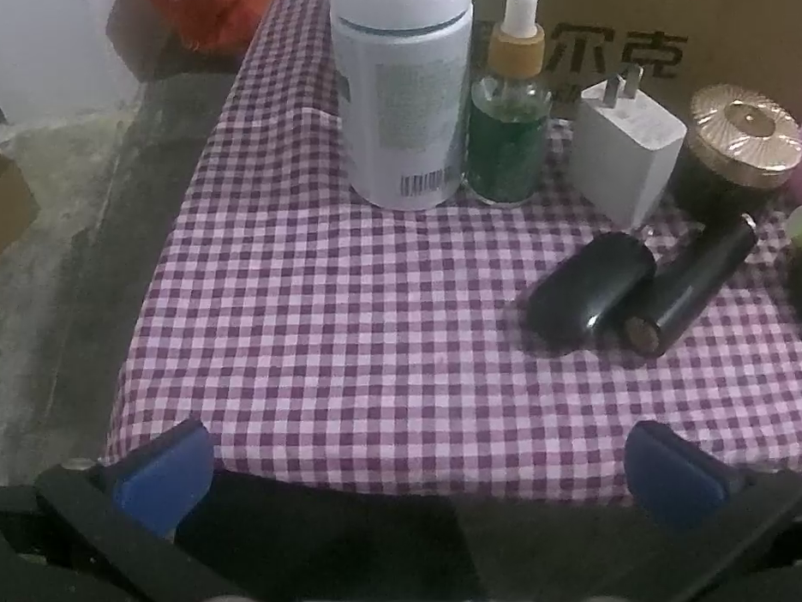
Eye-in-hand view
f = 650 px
To tow the gold-lidded jar at (744, 147) further from the centre of the photo, which side of it should the rope be tied to, left or right?
[1] left
[2] right
Answer: 2
Sweeping your eyes across the image from left to right, which do you reach first, the gold-lidded jar at (744, 147) or the green dropper bottle at (510, 105)?
[1] the gold-lidded jar
[2] the green dropper bottle
Answer: 2
Holding which one near the lens would still let the robot see more of the scene, the black case at (585, 289) or the white bottle at (401, 70)?
[1] the black case
[2] the white bottle
Answer: 1
Which side of the image, right or left, is farther from the open cardboard box at (739, 36)?
[1] right
[2] left
Answer: 2
